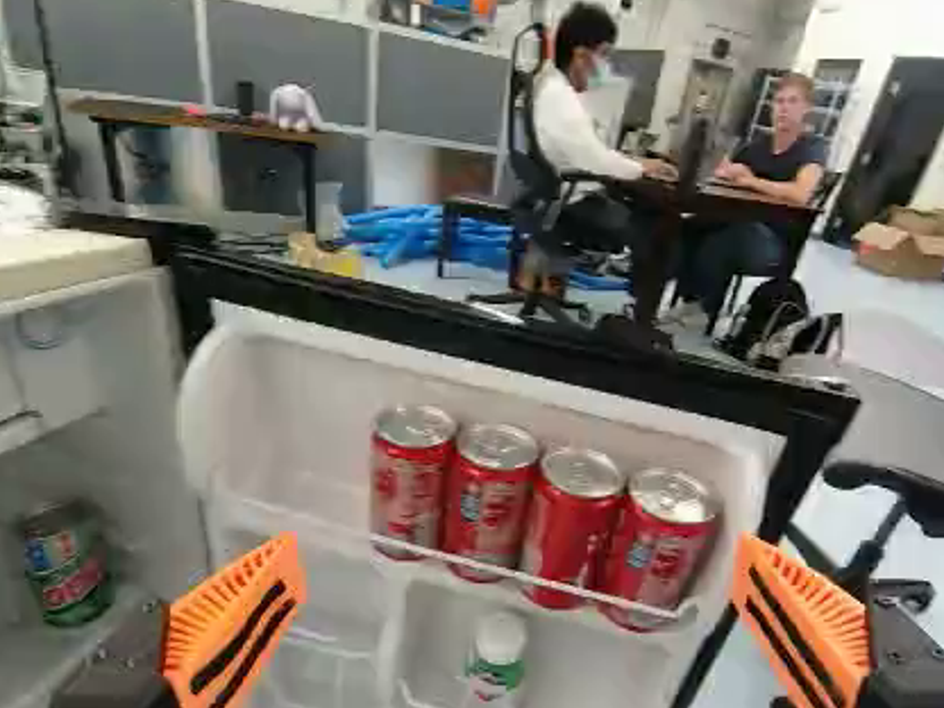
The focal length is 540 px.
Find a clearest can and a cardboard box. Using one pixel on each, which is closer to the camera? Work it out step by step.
Clearest can: at (489, 482), depth ≈ 34.1 cm
Cardboard box: at (908, 243), depth ≈ 550.2 cm
Depths: 34.1 < 550.2
Answer: clearest can
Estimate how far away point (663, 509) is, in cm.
32.6
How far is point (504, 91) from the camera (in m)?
3.443
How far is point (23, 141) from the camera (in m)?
2.263
